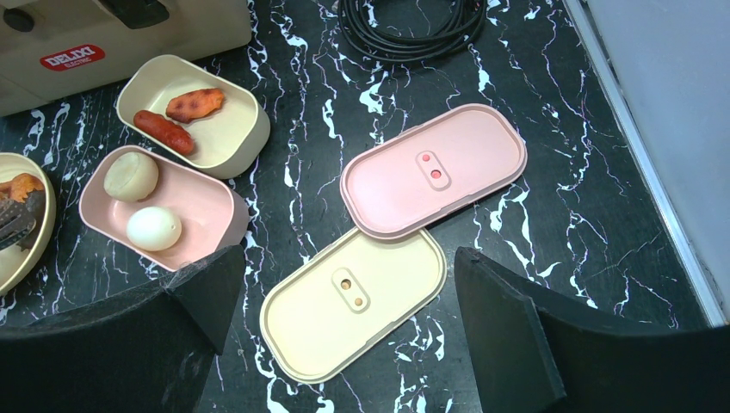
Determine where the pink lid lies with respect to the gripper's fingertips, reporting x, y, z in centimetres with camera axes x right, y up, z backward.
9.9, 7.0, -23.1
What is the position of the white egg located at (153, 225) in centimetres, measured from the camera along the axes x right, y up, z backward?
-21.7, -1.6, -37.9
